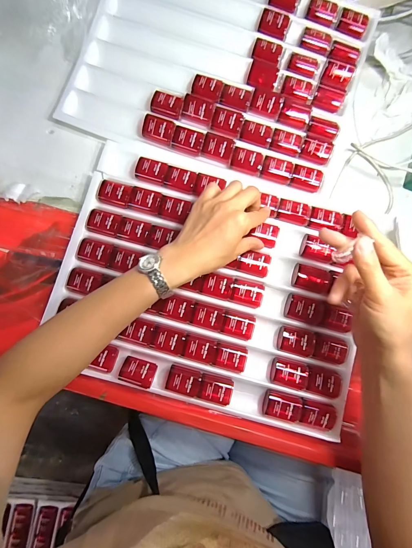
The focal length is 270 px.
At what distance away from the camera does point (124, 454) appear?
0.393 meters

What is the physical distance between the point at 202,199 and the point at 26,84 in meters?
0.313

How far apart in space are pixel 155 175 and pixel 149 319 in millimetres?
191

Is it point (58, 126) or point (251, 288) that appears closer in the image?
point (251, 288)

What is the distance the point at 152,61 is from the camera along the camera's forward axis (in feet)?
1.344

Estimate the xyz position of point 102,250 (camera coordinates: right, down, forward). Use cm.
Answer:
(-13.2, -3.0, 34.3)

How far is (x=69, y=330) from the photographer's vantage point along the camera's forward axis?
0.790 ft

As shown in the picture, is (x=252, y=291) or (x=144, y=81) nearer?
(x=252, y=291)

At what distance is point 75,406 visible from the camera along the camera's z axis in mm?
744

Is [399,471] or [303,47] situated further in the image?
[303,47]

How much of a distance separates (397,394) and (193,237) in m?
0.246

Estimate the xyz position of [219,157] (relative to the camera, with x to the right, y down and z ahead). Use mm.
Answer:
(18, -159, 367)

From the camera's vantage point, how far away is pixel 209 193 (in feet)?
1.024

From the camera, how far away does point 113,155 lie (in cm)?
36.9

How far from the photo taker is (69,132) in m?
0.386

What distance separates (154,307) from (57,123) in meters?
0.305

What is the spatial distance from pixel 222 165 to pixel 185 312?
0.205 m

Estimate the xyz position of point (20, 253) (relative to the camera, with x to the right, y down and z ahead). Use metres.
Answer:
(-0.251, -0.027, 0.363)

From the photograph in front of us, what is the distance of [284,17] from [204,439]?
61.9cm

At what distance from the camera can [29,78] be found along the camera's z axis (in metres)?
0.380

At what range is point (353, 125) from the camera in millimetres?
391
